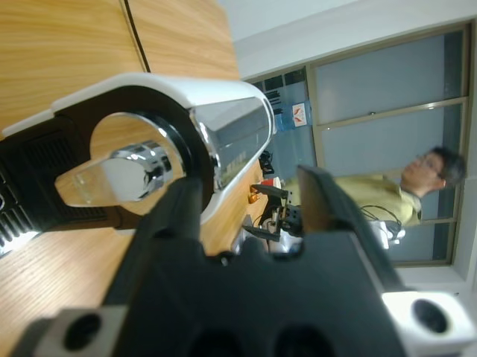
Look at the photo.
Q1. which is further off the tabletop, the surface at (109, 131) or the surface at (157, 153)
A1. surface at (157, 153)

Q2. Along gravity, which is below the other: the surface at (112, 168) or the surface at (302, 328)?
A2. surface at (112, 168)

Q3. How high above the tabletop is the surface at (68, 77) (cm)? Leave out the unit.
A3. 0.0

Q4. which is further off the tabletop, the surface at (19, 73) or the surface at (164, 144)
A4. surface at (164, 144)

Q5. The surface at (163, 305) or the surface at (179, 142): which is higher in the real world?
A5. surface at (163, 305)

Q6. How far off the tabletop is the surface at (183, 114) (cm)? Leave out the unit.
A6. 19.9

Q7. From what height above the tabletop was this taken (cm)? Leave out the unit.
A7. 26.4

